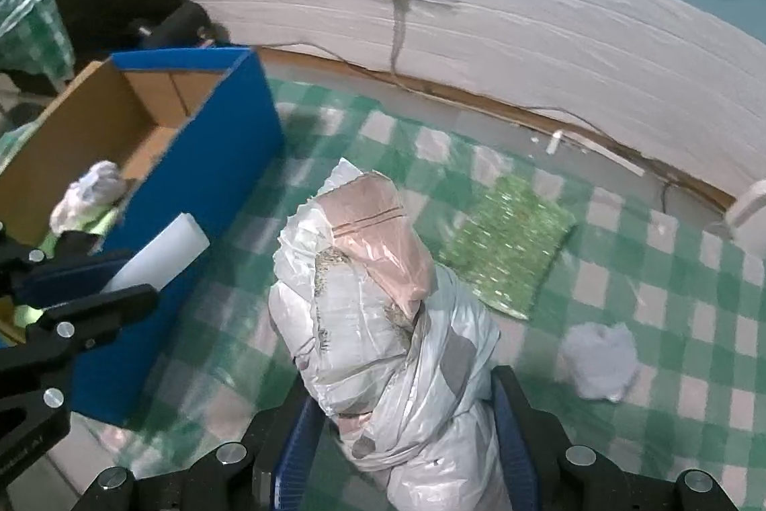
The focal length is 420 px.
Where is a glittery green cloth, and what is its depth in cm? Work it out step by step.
Position in the image: (507, 245)
Opposite edges: (469, 216), (546, 272)
Span in pixels = sqrt((546 - 469)^2 + (272 - 216)^2) = 95 px
Physical span: about 7.5 cm
Distance = focal length * physical span / span in pixels = 420 * 7.5 / 95 = 33.2 cm
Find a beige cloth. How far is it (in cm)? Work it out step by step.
Position in the image: (365, 214)
Opposite edges: (347, 183), (415, 315)
Span in pixels = sqrt((415 - 347)^2 + (315 - 183)^2) = 148 px
Physical span: about 3.6 cm
Distance = focal length * physical span / span in pixels = 420 * 3.6 / 148 = 10.2 cm
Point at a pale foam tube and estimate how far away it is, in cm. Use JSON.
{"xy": [182, 241], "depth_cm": 15.3}
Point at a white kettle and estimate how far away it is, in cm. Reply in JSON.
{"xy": [760, 223], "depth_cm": 57.2}
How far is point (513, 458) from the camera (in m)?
0.083
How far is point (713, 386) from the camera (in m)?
0.273
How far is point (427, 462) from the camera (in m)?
0.090
